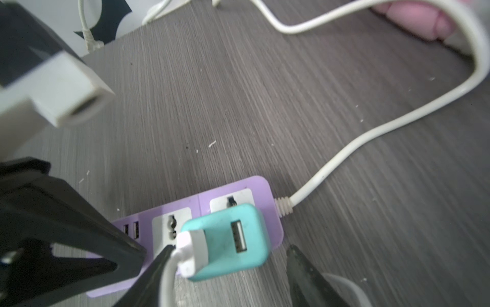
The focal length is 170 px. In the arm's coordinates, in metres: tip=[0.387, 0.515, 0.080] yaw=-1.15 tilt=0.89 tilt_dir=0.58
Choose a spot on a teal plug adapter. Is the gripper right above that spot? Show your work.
Teal plug adapter: at (233, 227)
Where the gripper would land: (238, 252)
Gap right in the image: about 0.002 m
Gap up in the image: about 0.011 m
Image right, in the arm's axes = (cos(yaw), sin(yaw)) = (cos(-1.15), sin(-1.15)) = (0.408, -0.913)
Image up, in the arm's axes = (-sin(yaw), cos(yaw)) = (0.913, 0.408)
Move = gap right * image right + gap up * image up = 0.002 * (0.408, -0.913) + 0.011 * (0.913, 0.408) = (0.011, 0.003) m
Goal = tip + move = (0.387, 0.515) + (0.011, 0.003) = (0.398, 0.518) m
Distance to move = sqrt(0.011^2 + 0.003^2) = 0.011 m
Lined up (within 0.02 m)? 0.011 < 0.02, so yes
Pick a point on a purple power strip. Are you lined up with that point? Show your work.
Purple power strip: at (198, 201)
Where the gripper would land: (238, 252)
Gap right in the image: about -0.036 m
Gap up in the image: about 0.030 m
Image right, in the arm's axes = (cos(yaw), sin(yaw)) = (cos(-1.15), sin(-1.15)) = (0.408, -0.913)
Image up, in the arm's axes = (-sin(yaw), cos(yaw)) = (0.913, 0.408)
Move = gap right * image right + gap up * image up = -0.036 * (0.408, -0.913) + 0.030 * (0.913, 0.408) = (0.013, 0.045) m
Goal = tip + move = (0.387, 0.515) + (0.013, 0.045) = (0.400, 0.560) m
Distance to move = sqrt(0.013^2 + 0.045^2) = 0.047 m
Lined up (within 0.02 m)? 0.047 >= 0.02, so no
